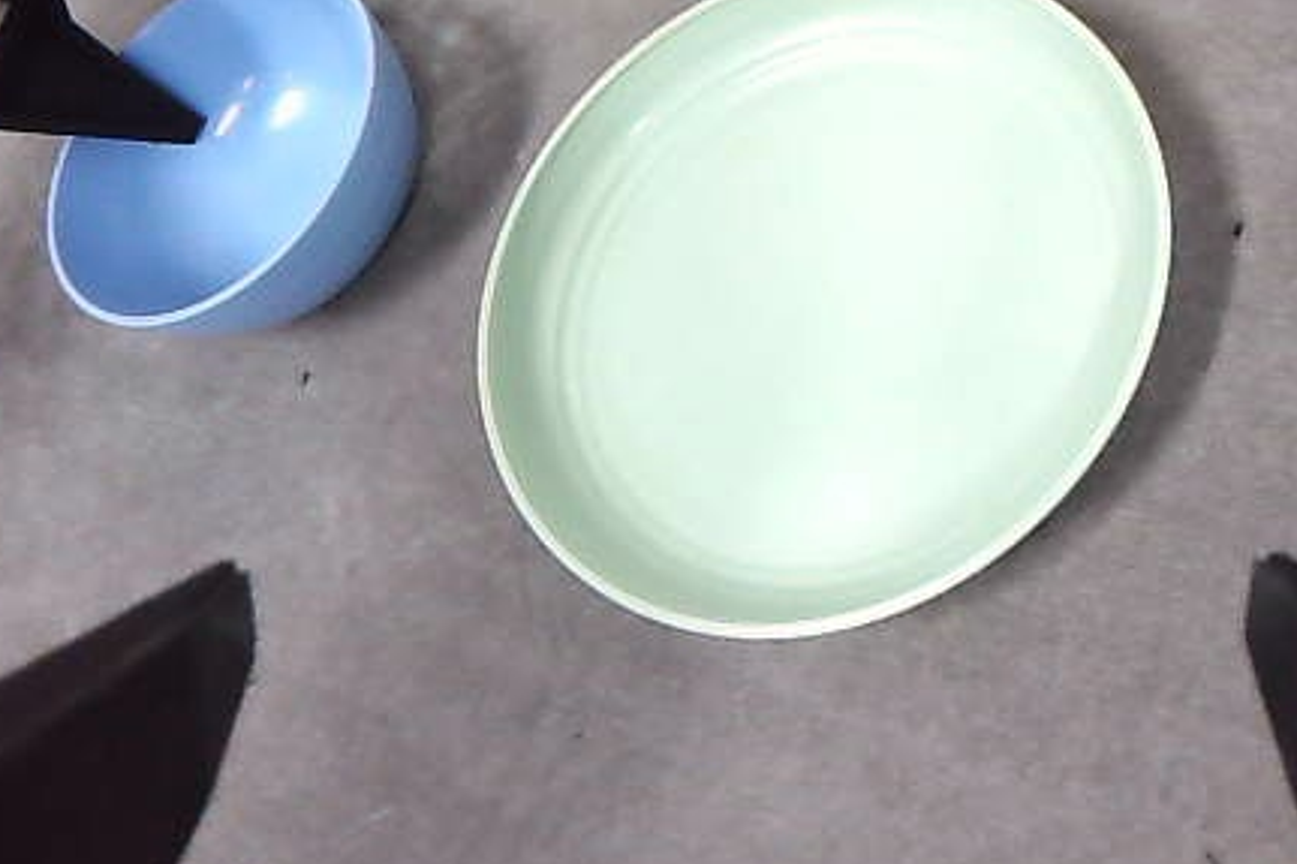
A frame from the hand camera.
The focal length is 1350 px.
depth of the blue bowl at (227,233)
498 mm.

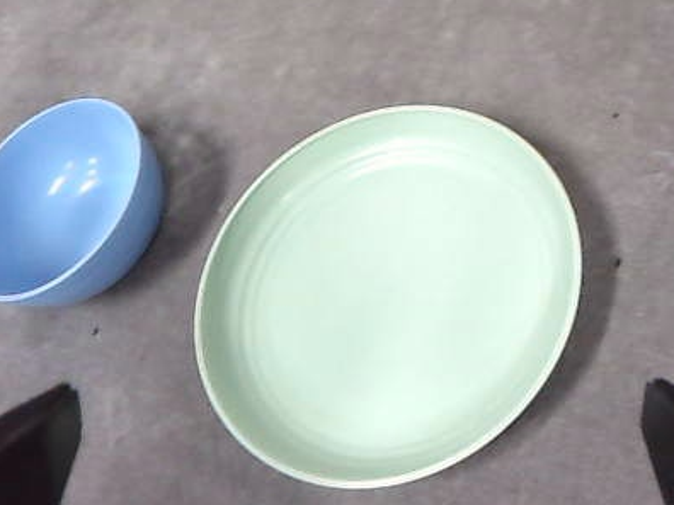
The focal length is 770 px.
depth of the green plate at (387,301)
387 mm.

